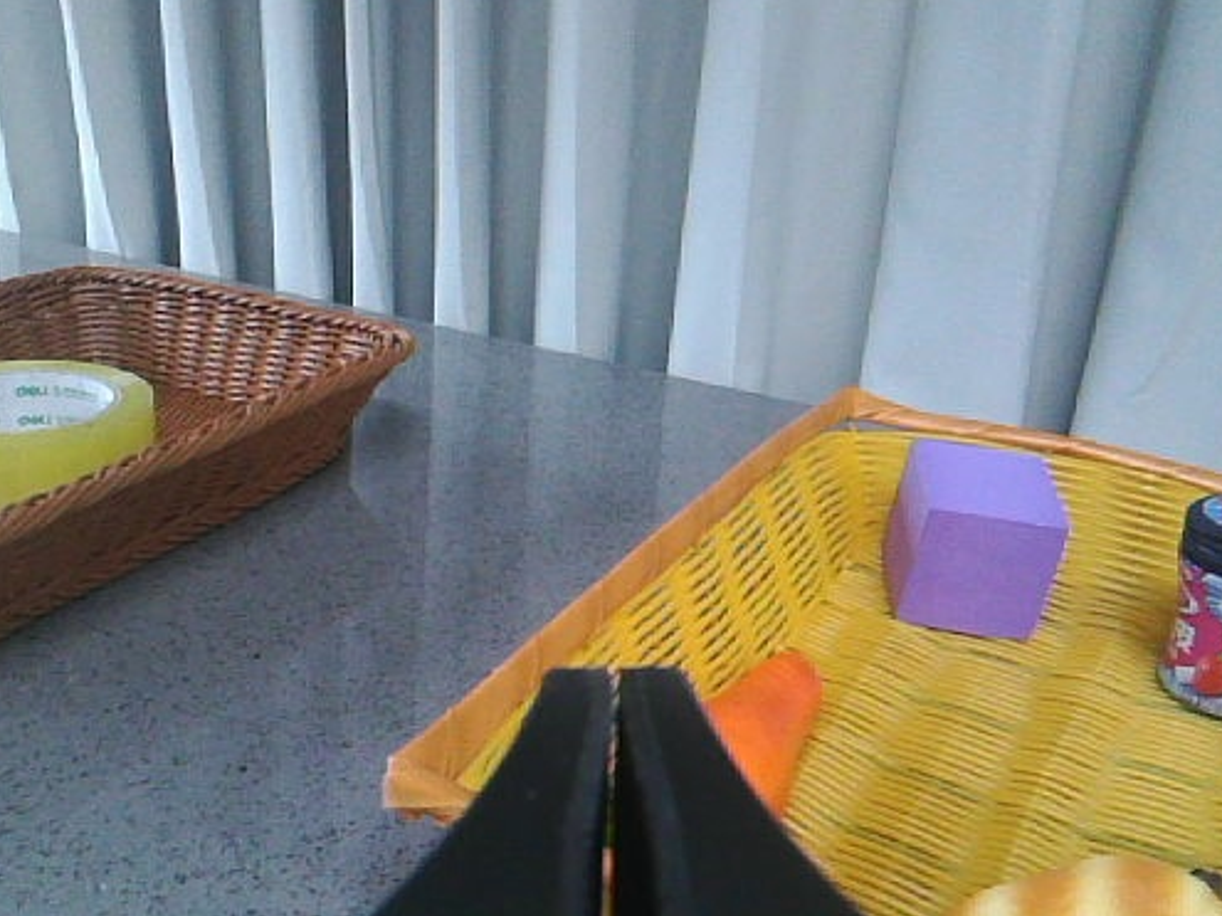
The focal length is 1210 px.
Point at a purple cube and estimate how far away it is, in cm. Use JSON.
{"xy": [976, 534], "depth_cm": 49.5}
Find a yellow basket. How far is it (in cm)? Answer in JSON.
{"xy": [971, 761], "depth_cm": 44.0}
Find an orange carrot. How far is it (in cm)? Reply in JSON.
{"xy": [766, 712], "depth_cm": 39.9}
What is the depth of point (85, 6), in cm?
91.2
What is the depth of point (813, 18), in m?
0.74
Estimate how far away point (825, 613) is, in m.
0.52
